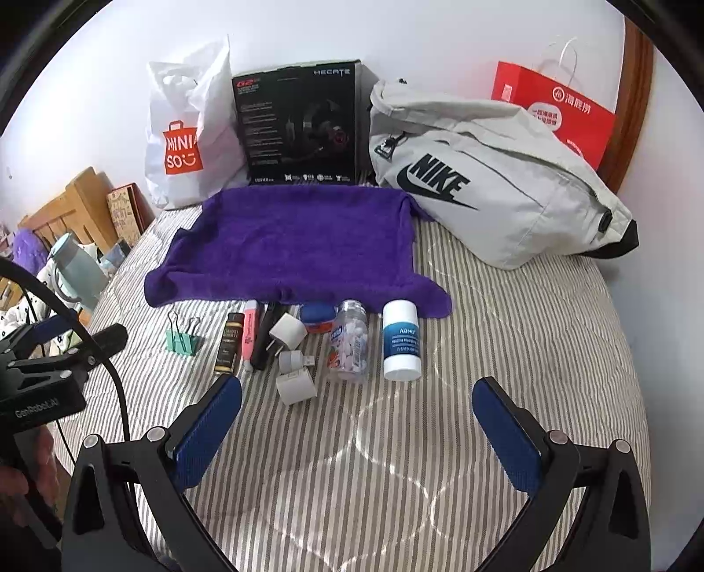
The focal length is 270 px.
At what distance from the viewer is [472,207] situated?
31.0cm

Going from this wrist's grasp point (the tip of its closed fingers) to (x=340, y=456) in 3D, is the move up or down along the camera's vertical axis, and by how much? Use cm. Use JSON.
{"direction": "down", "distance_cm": 10.2}

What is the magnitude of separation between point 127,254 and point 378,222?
0.696 m

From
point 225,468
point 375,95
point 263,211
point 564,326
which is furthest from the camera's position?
point 263,211

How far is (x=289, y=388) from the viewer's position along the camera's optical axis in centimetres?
22.6

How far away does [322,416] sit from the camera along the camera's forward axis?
0.234 m

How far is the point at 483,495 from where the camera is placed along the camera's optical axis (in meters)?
0.180

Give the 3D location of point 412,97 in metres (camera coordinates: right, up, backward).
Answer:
(0.078, 0.288, -0.300)

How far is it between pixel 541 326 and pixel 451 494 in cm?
22.8

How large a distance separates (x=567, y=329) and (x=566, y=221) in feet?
0.470

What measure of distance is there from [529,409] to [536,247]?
202mm

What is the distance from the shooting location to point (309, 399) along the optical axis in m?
0.245

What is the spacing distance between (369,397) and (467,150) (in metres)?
0.323

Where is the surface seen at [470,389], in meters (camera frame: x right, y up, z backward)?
(0.113, -0.090, -0.247)

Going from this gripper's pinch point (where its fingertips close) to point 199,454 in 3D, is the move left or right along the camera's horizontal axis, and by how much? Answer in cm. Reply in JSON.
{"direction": "left", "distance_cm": 5.3}

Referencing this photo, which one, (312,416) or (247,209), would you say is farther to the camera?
(247,209)

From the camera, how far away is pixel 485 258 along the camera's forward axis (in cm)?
34.4

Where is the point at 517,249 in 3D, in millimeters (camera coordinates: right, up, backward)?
(206, 66, -303)

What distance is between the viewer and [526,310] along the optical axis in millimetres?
302

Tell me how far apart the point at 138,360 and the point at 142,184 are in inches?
25.42

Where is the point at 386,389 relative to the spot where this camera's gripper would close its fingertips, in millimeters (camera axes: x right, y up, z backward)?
(27, -50, -123)

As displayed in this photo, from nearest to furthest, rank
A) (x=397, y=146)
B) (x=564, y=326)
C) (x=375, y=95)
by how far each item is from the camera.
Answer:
1. (x=564, y=326)
2. (x=375, y=95)
3. (x=397, y=146)

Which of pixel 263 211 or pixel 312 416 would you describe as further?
pixel 263 211

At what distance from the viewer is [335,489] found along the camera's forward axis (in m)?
0.192

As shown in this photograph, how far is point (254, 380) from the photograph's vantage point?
0.840 ft

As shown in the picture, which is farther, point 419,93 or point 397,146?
point 397,146

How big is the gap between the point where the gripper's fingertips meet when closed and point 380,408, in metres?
0.130
